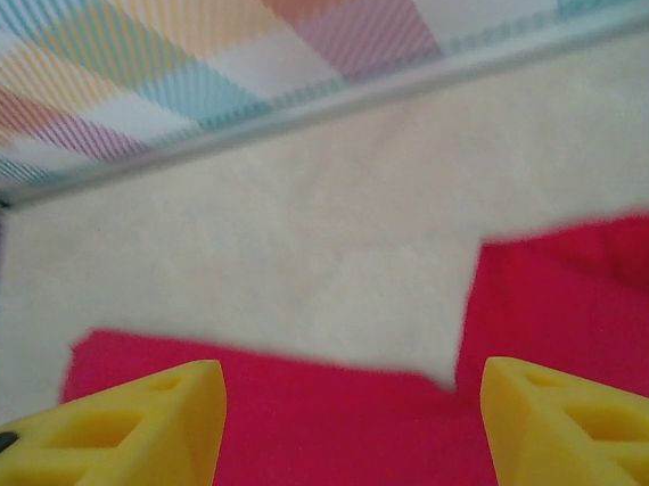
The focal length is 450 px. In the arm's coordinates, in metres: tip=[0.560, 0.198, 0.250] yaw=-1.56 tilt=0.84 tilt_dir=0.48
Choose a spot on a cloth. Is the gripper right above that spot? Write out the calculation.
Cloth: at (606, 303)
Where the gripper would land: (510, 350)
Gap right in the image ~ 0.057 m
Gap up in the image ~ 0.026 m
Image right, in the arm's axes = (cos(yaw), sin(yaw)) = (cos(-1.56), sin(-1.56)) = (0.011, -1.000)
Image up, in the arm's axes = (-sin(yaw), cos(yaw)) = (1.000, 0.011)
Move = gap right * image right + gap up * image up = 0.057 * (0.011, -1.000) + 0.026 * (1.000, 0.011) = (0.027, -0.057) m
Goal = tip + move = (0.560, 0.198) + (0.027, -0.057) = (0.587, 0.141) m
Length of the move = sqrt(0.027**2 + (-0.057)**2) = 0.063 m
Lined up (within 0.02 m)? 0.063 >= 0.02, so no
